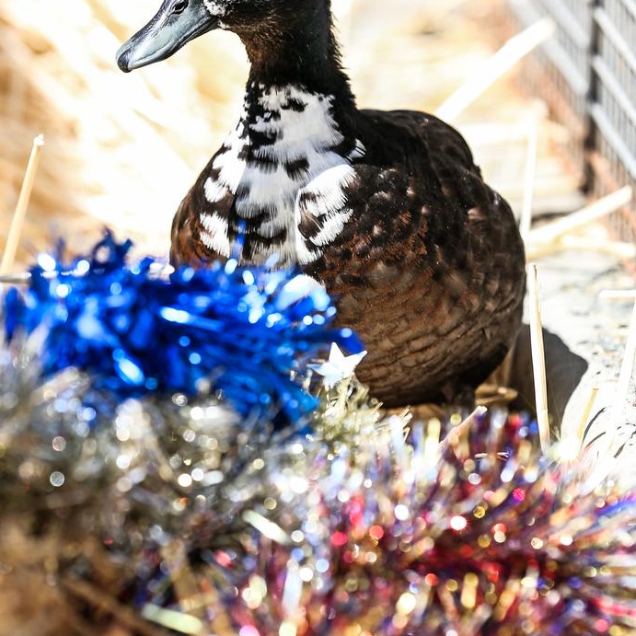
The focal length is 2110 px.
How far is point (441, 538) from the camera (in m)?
1.093
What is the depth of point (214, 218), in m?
1.261
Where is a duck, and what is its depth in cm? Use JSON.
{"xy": [335, 173], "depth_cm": 124.5}
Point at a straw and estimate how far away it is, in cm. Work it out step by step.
Position in the image: (538, 358)
Edges: (530, 264), (546, 451)
Span in pixels = √((546 − 530)² + (451 − 264)²) = 188 px
Real span ≈ 10.9 cm
Depth = focal length × real span / span in pixels = 2110 × 10.9 / 188 = 122.3 cm
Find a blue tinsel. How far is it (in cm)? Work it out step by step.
Position in the image: (175, 327)
Edges: (3, 306), (356, 349)
Span in pixels = √((356 − 3)² + (349 − 306)²) = 356 px
Real span ≈ 18.3 cm
Depth = focal length × real span / span in pixels = 2110 × 18.3 / 356 = 108.5 cm
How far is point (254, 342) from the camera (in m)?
1.092
